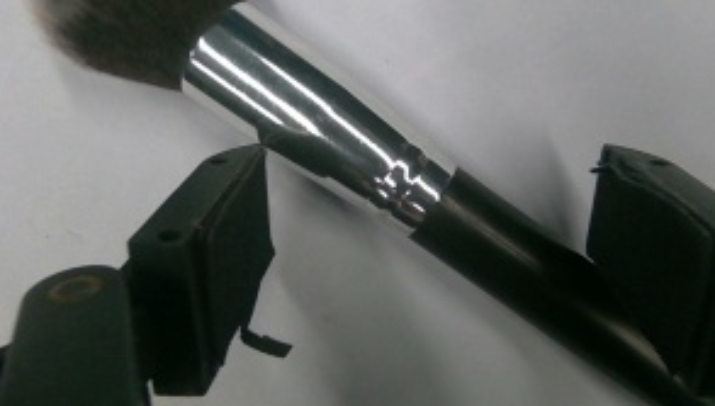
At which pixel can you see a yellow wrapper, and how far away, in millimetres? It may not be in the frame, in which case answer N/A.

N/A

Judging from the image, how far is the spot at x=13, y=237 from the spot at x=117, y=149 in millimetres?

29 mm

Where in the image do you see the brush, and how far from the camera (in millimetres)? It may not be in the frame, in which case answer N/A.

x=361, y=164, 99 mm

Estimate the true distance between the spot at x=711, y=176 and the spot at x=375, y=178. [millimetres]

73 mm

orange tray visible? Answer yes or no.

no

